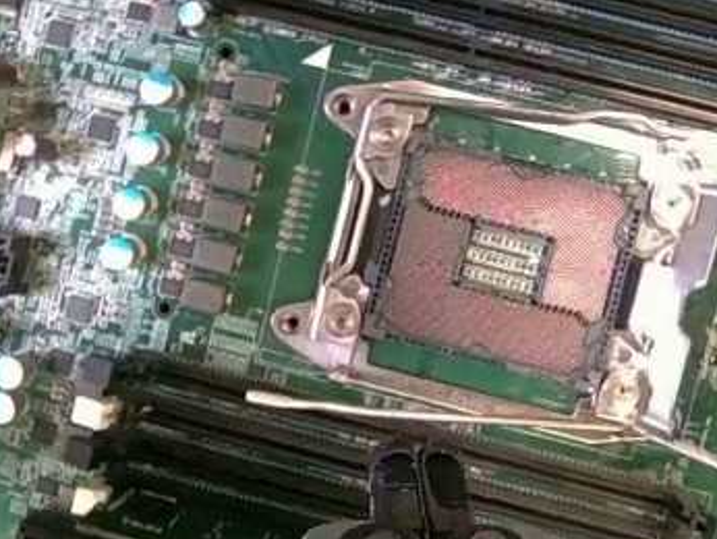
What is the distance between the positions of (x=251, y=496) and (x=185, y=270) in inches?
2.32

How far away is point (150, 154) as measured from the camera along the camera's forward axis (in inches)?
7.73

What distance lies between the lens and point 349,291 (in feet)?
0.656

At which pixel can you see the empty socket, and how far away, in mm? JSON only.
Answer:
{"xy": [494, 251], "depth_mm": 200}

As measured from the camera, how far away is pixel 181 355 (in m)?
0.207

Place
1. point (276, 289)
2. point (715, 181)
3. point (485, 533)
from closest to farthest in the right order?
point (485, 533)
point (715, 181)
point (276, 289)

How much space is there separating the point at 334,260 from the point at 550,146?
0.060 meters

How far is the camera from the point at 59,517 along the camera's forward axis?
209 mm

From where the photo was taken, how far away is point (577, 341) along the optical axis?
199 millimetres

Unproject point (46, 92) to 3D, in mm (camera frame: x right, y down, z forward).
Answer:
(-80, -45, 206)

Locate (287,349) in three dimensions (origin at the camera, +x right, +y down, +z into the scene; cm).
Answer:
(-1.8, 2.0, 20.5)

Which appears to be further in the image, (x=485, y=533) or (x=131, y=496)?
(x=131, y=496)

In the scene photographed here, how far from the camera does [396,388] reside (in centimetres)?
20.3

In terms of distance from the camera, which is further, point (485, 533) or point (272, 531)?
point (272, 531)

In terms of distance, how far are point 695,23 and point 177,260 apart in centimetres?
13.8

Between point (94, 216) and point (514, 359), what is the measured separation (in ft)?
0.364

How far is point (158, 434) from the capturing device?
207mm

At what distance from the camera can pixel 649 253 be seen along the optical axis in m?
0.195
